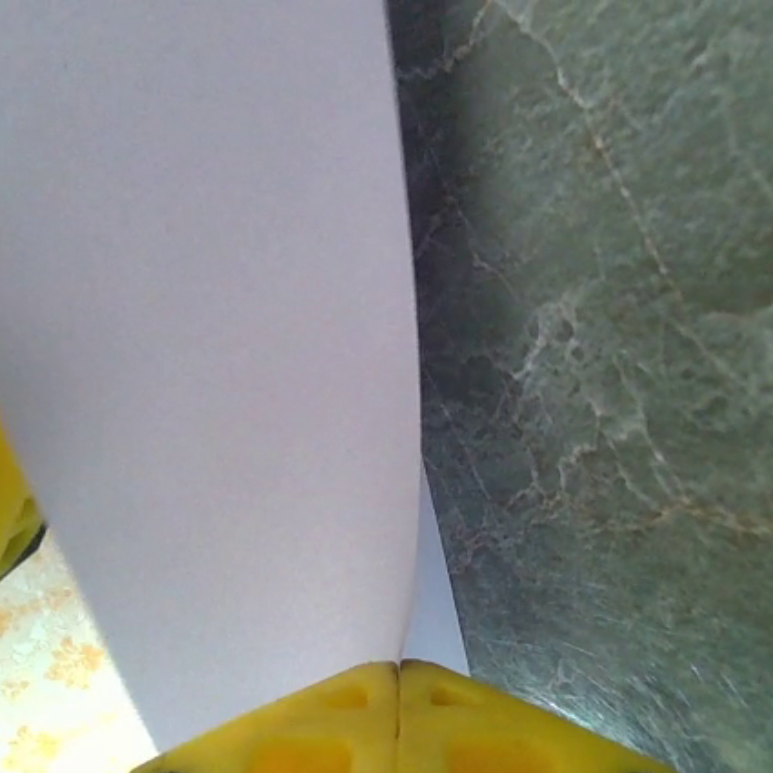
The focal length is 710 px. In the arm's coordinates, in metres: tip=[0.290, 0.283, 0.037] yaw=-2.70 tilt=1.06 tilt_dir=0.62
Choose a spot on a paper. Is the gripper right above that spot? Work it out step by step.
Paper: pixel (175, 330)
Spot straight below the gripper: (524, 638)
Gap right in the image ≈ -0.055 m
Gap up in the image ≈ 0.033 m
Image right, in the arm's axes = (cos(yaw), sin(yaw)) = (cos(-2.70), sin(-2.70)) = (-0.904, -0.427)
Image up, in the arm's axes = (-sin(yaw), cos(yaw)) = (0.427, -0.904)
Move = gap right × image right + gap up × image up = -0.055 × (-0.904, -0.427) + 0.033 × (0.427, -0.904) = (0.064, -0.006) m
Goal = tip + move = (0.290, 0.283) + (0.064, -0.006) = (0.354, 0.277) m
Distance to move = √(0.064² + (-0.006)²) = 0.064 m
Lined up (within 0.02 m)? 0.064 ≥ 0.02, so no
